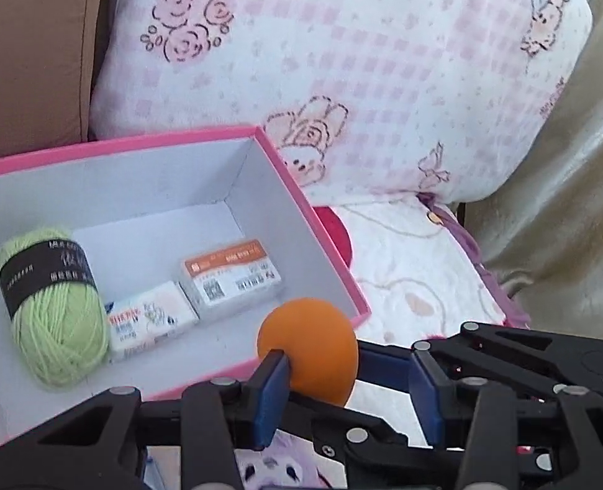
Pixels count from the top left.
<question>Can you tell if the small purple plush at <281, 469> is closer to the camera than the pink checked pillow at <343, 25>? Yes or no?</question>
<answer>Yes</answer>
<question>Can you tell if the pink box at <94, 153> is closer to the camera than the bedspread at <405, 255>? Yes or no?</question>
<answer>Yes</answer>
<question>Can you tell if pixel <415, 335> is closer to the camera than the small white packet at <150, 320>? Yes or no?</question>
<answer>No</answer>
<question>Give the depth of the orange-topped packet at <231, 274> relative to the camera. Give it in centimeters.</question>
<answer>The orange-topped packet at <231, 274> sits about 40.9 cm away.</answer>
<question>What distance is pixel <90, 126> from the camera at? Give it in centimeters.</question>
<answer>Its depth is about 39.8 cm.</answer>
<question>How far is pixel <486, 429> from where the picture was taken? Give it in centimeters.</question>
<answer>Somewhere near 7.8 cm.</answer>
